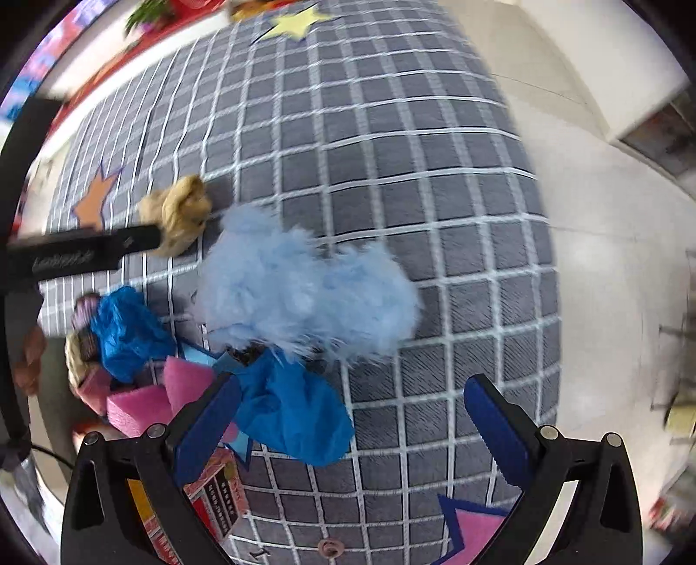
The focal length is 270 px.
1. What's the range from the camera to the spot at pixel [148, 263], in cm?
21.9 centimeters
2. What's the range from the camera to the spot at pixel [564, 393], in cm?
18.3 centimeters
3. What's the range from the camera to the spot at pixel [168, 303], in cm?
21.5 centimeters
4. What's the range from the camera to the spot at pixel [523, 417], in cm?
6.9 centimeters
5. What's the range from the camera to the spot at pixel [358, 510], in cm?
18.8 centimeters
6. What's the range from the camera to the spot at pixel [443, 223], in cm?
19.7 centimeters
